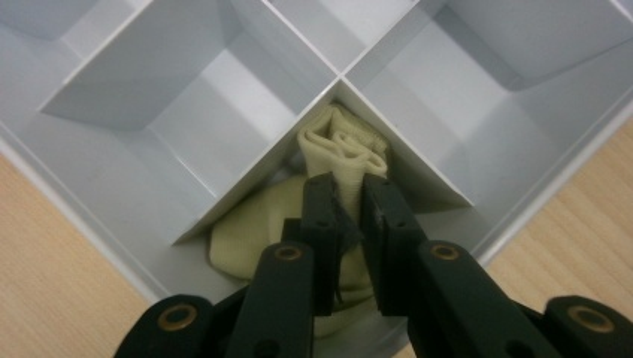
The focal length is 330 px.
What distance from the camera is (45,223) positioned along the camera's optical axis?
0.162 m

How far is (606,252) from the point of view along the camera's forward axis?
15.9cm

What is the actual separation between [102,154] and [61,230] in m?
0.079

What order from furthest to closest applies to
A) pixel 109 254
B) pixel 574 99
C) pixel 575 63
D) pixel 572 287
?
1. pixel 572 287
2. pixel 575 63
3. pixel 574 99
4. pixel 109 254

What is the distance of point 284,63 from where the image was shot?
148mm

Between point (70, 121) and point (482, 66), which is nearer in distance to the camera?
point (70, 121)

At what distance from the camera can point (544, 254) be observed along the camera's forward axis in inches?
6.28

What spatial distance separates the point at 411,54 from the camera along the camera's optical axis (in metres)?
0.161

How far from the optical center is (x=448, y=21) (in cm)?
16.0

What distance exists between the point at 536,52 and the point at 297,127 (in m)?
0.122

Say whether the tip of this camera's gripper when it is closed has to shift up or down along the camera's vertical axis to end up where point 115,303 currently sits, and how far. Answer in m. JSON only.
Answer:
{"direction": "down", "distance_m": 0.056}

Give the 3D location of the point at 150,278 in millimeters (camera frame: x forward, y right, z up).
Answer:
(84, -43, -26)

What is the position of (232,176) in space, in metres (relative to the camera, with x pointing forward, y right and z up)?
(0.159, -0.041, 0.001)

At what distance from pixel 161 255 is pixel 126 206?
0.023 m

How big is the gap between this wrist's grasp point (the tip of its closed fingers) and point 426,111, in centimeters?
7.7

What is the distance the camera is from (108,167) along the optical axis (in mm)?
110

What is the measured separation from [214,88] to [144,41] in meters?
0.046

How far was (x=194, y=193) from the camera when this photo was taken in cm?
14.8

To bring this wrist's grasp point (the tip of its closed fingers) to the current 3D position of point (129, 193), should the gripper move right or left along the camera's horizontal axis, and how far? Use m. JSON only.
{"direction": "left", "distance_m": 0.071}

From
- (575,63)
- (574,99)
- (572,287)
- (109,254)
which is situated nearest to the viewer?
(109,254)

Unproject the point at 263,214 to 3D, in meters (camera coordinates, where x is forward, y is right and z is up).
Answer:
(0.122, -0.020, -0.013)

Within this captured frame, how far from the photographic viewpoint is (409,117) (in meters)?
0.160

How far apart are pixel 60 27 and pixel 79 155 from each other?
0.312ft

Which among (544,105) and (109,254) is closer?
(109,254)

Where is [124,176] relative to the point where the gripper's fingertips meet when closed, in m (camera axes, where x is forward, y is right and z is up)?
(0.002, -0.076, 0.007)

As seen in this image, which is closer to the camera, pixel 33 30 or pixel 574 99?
pixel 574 99
